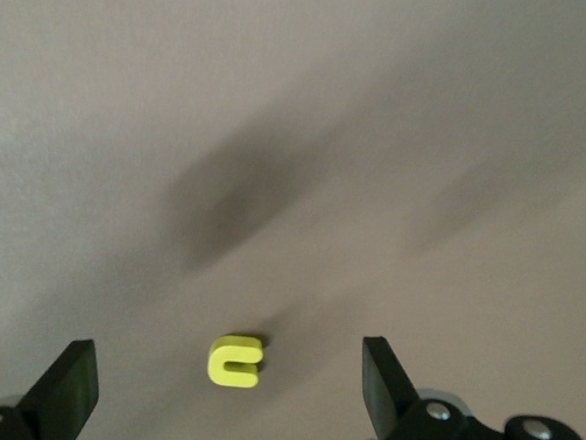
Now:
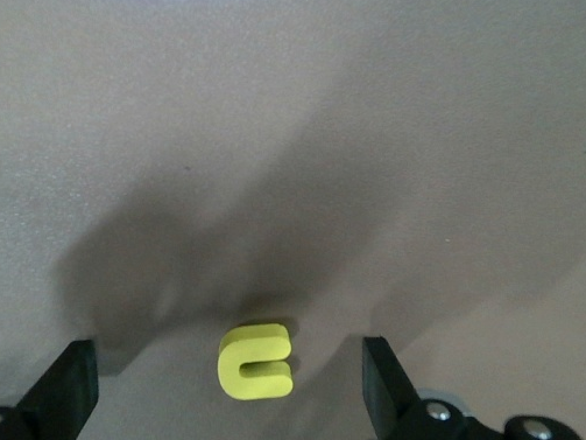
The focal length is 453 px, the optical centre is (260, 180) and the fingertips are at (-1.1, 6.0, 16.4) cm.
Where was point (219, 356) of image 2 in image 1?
[210, 355]
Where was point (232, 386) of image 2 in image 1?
[216, 376]
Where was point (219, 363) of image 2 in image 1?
[210, 360]
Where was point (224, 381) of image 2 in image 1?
[211, 372]
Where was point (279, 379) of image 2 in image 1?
[248, 376]
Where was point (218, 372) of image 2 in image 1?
[208, 365]
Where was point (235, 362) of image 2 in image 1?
[221, 360]
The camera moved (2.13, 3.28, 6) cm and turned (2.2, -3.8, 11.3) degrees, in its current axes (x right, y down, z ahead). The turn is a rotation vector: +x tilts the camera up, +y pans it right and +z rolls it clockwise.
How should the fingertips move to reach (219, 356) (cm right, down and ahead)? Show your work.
In image 1: (210, 355)
Lens distortion: small
Without the rotation = (210, 355) rotated by (-2.2, 3.8, -11.3) degrees = (277, 378)
Disparity in x = 277 − 219 = 58 px
Pixels from centre = 277 − 260 = 17 px
Depth = (focal length × move right − pixels from centre × move ahead) / disparity = (453 × 2.13 − 17 × 6) / 58 = (964.89 − 102) / 58 = 862.89 / 58 = 14.9 cm
Right of the camera = (x − centre x) × depth / focal length = (219 − 260) × 14.9 / 453 = -1.3 cm
Down from the camera = (y − centre y) × depth / focal length = (356 − 180) × 14.9 / 453 = 5.8 cm
Offset = (right, down, depth) − fingertips = (-1.3, 5.8, 14.9) − (-1.1, 6.0, 16.4) = (-0.2, -0.2, -1.5) cm
Between the fingers? yes
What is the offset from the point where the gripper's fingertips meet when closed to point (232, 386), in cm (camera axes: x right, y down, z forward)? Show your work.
In image 1: (216, 376)
Lens distortion: small
Without the rotation = (216, 376) rotated by (-2.2, 3.8, -11.3) degrees = (287, 399)
Disparity in x = 287 − 232 = 55 px
Pixels from centre = 287 − 260 = 27 px
Depth = (focal length × move right − pixels from centre × move ahead) / disparity = (453 × 2.13 − 27 × 6) / 55 = (964.89 − 162) / 55 = 802.89 / 55 = 14.6 cm
Right of the camera = (x − centre x) × depth / focal length = (232 − 260) × 14.6 / 453 = -0.9 cm
Down from the camera = (y − centre y) × depth / focal length = (386 − 180) × 14.6 / 453 = 6.6 cm
Offset = (right, down, depth) − fingertips = (-0.9, 6.6, 14.6) − (-1.1, 6.0, 16.4) = (0.2, 0.6, -1.8) cm
Between the fingers? yes
